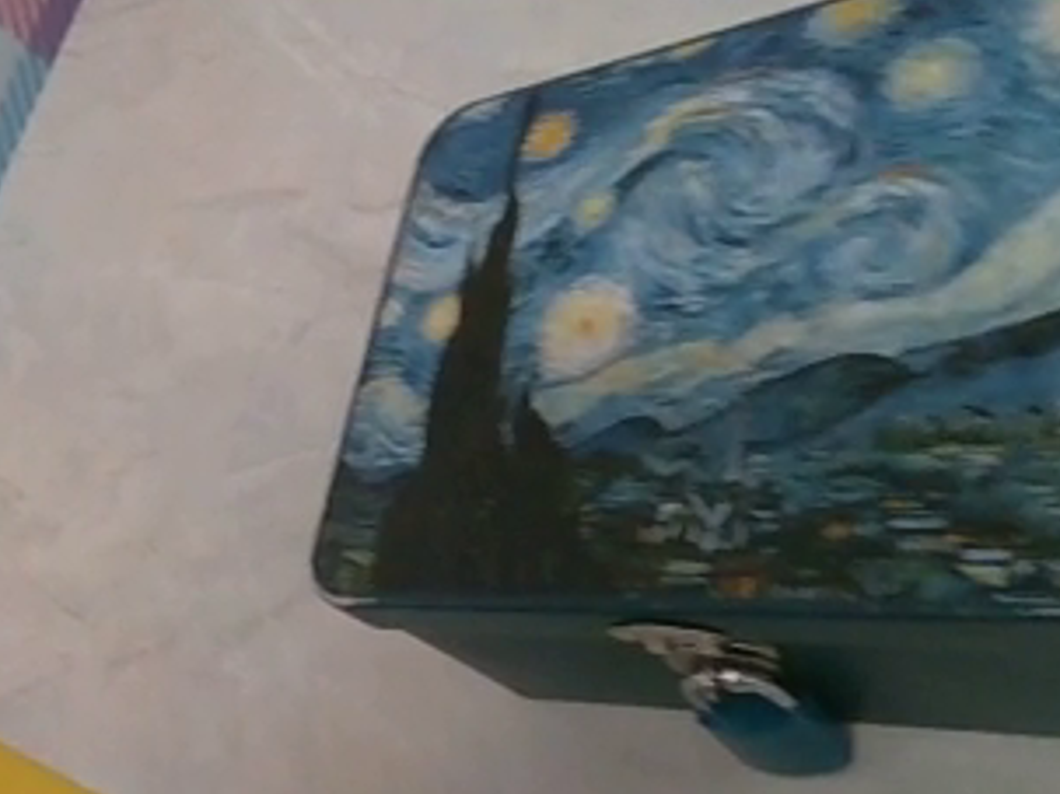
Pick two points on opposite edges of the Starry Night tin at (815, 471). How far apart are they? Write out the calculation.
Actual size ≈ 15.0 cm
Edges: (786, 17), (834, 764)
Size in pixels = sqrt((834 - 786)^2 + (764 - 17)^2) = 749 px
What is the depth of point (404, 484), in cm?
29.7
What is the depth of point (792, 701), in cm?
27.1
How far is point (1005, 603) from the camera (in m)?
0.205
